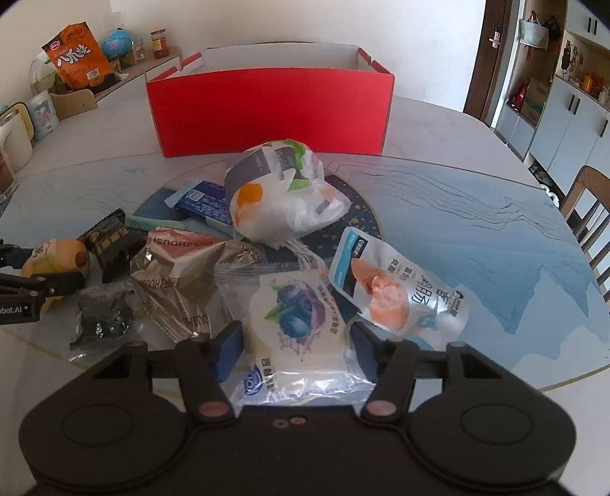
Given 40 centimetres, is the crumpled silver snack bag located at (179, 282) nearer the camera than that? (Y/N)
Y

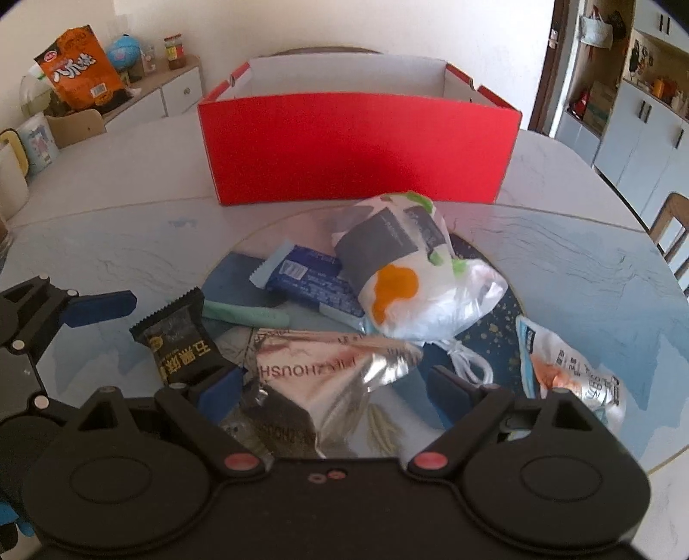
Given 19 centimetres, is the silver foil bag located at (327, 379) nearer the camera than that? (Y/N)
Y

